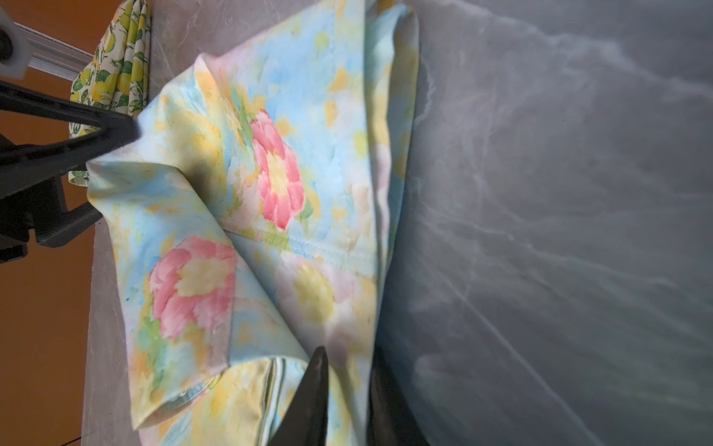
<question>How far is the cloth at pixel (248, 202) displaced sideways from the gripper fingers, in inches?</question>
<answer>left by 2</answer>
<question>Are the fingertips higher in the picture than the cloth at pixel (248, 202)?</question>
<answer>no</answer>
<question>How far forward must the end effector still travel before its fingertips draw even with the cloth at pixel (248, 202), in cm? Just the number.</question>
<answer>6</answer>
